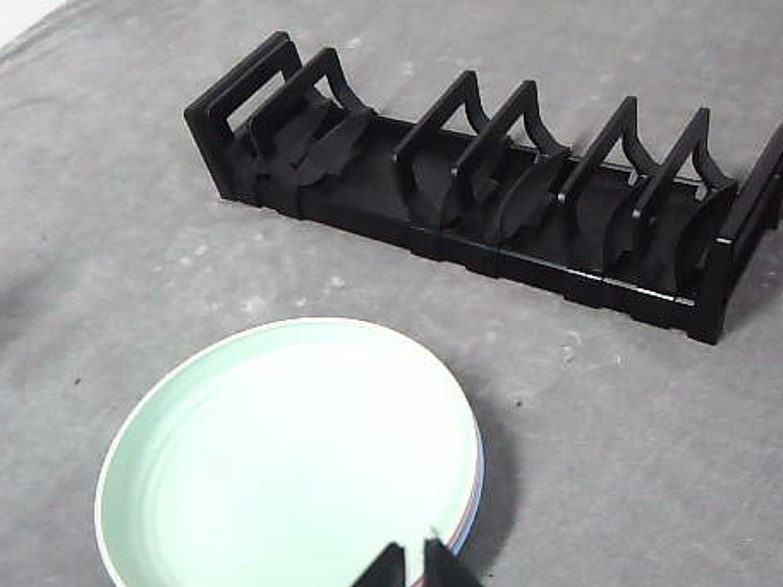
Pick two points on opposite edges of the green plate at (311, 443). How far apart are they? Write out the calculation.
Actual size ≈ 20.2 cm
Edge pixels: (105, 564), (468, 404)
Size in the image = √((468 − 105)² + (564 − 404)²) = 397 px
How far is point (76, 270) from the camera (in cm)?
60.9
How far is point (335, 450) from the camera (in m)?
0.441
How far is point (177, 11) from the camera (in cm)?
87.4
